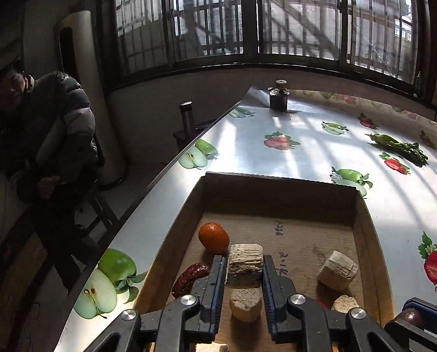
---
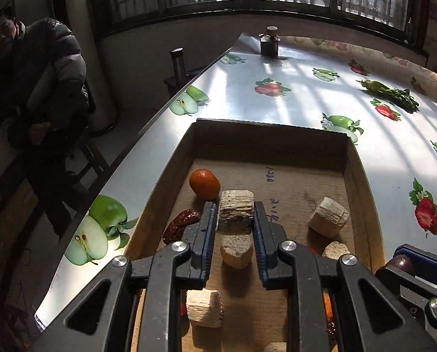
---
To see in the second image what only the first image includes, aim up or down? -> up
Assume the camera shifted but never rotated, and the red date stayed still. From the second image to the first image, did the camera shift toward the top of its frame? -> yes
